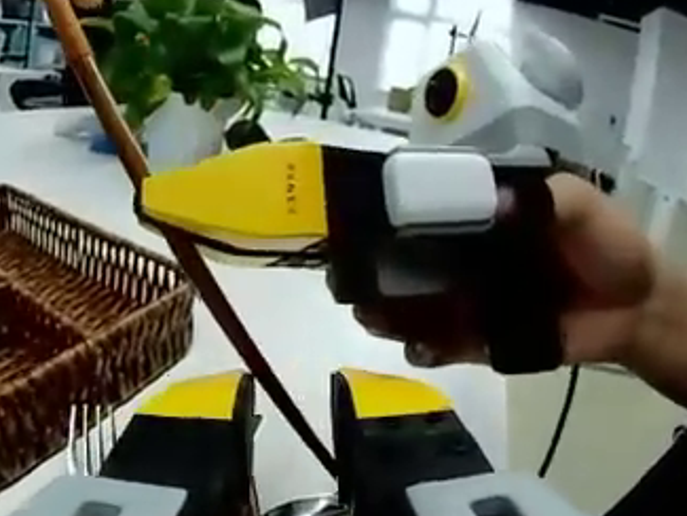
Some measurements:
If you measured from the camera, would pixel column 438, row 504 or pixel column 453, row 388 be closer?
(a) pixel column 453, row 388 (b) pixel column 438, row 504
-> b
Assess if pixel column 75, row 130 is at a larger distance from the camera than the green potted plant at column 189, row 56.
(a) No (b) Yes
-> b
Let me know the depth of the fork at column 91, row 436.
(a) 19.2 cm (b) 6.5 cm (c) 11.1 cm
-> a
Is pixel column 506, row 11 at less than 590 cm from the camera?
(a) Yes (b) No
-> a
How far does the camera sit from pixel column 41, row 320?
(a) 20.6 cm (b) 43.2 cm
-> a
